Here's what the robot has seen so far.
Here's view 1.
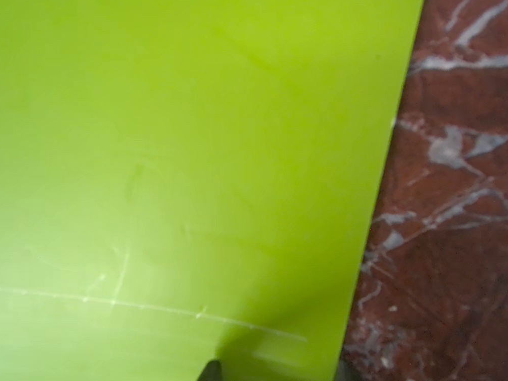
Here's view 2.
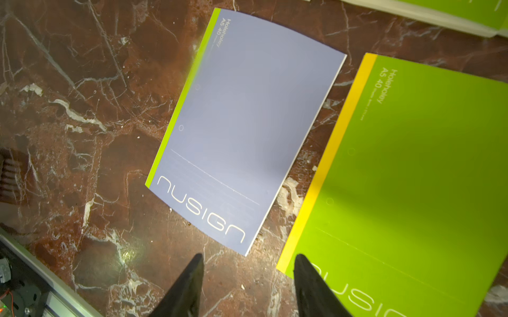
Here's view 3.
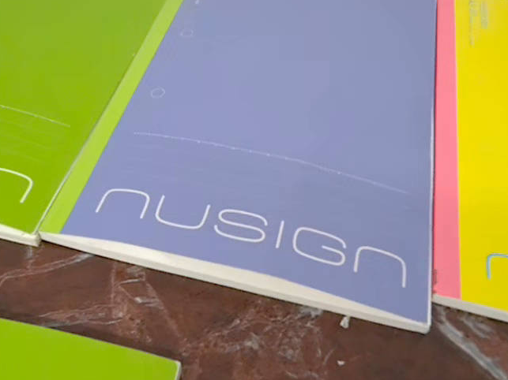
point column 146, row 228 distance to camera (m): 0.200
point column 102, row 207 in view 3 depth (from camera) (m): 0.207
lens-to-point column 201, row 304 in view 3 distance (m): 0.193
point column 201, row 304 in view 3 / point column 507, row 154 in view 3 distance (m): 0.150
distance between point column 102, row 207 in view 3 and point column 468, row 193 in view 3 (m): 0.150
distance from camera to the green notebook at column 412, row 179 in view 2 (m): 0.154
